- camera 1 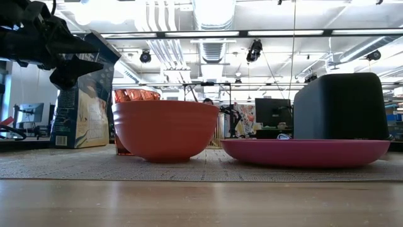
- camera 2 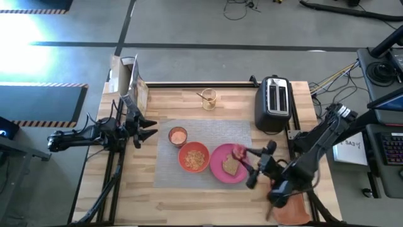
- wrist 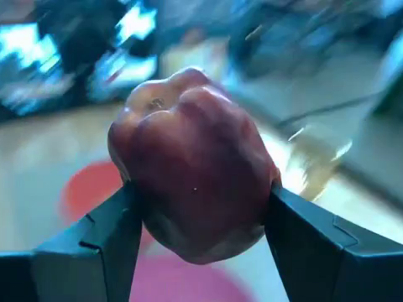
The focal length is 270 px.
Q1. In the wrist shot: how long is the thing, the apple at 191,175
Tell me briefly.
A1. Approximately 7.1 cm.

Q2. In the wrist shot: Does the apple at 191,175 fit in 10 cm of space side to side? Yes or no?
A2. yes

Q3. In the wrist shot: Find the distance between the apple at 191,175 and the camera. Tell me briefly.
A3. Roughly 8.4 cm from the viewpoint.

